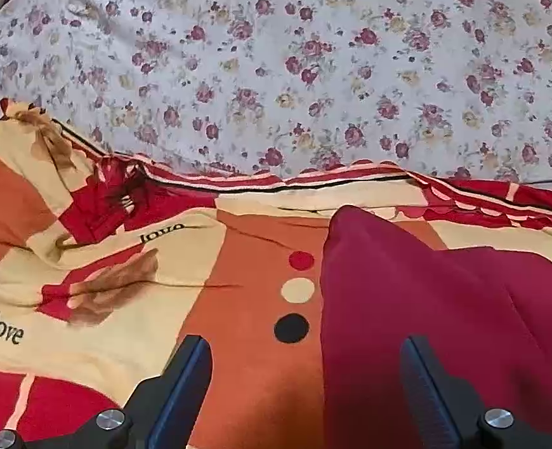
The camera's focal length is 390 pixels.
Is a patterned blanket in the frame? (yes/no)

yes

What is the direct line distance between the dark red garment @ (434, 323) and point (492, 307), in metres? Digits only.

0.047

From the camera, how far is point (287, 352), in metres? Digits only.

0.279

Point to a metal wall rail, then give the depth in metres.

not in the image

